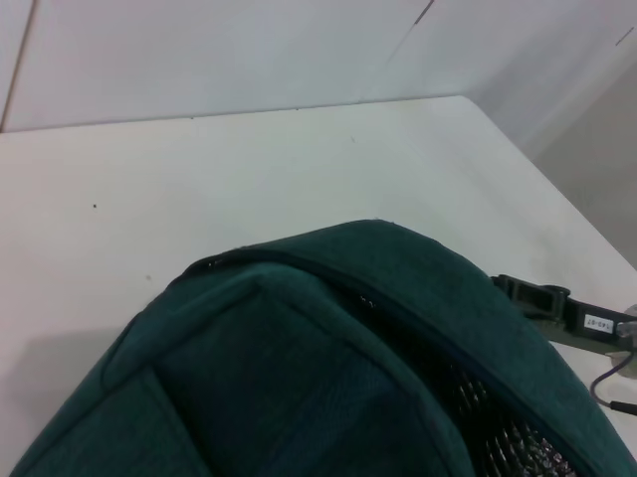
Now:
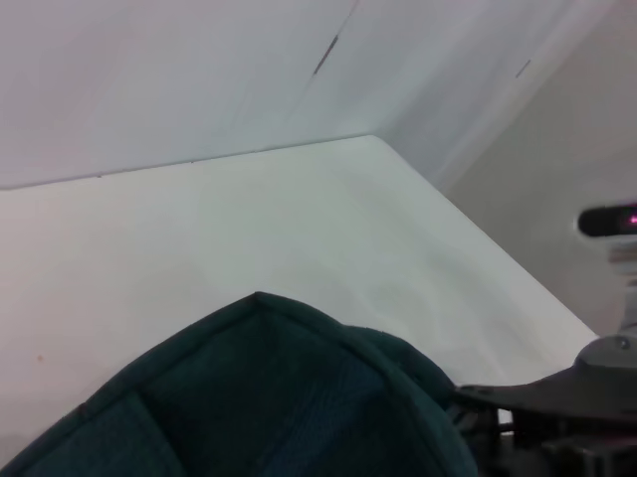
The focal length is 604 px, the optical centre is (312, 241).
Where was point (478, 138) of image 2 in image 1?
[569, 107]
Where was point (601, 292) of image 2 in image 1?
out of view
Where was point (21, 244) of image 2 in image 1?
[132, 174]
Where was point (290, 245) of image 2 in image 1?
[376, 198]
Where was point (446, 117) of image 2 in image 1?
[539, 82]
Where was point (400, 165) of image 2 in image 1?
[489, 128]
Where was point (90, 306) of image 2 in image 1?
[192, 237]
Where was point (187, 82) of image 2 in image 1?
[293, 27]
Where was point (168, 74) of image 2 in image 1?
[277, 16]
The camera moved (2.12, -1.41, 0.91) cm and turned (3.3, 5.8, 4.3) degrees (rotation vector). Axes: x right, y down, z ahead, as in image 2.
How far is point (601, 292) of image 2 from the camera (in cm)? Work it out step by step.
Match in image 1: out of view, so can't triangulate
Depth ≈ 135.3 cm
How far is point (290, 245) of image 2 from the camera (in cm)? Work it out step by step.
Match in image 1: (376, 198)
Lens distortion: small
With the camera's turn undone = (376, 198) rotated by (-3.3, -5.8, -4.3) degrees = (313, 231)
Parallax in x = 313 - 290 = 23 px
Pixels from centre = 313 - 312 = 1 px
Depth = (focal length * move right - pixels from centre * move ahead) / parallax = (604 * 2.12 - 1 * 0.91) / 23 = (1280.48 - 0.91) / 23 = 1279.57 / 23 = 55.6 cm
